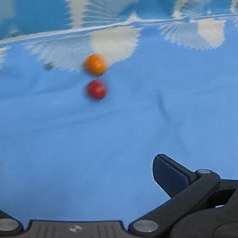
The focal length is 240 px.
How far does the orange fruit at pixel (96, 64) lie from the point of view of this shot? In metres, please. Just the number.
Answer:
0.417
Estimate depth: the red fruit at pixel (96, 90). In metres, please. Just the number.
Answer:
0.391
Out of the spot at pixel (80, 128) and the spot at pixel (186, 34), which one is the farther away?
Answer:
spot at pixel (186, 34)
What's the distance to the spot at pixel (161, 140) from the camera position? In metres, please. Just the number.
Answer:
0.373
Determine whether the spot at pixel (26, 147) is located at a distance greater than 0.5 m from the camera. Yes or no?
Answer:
no
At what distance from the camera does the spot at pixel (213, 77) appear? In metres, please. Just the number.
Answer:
0.485
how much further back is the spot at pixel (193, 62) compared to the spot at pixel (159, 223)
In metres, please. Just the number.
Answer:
0.435
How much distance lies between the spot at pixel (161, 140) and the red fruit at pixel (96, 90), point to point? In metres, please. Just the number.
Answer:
0.135
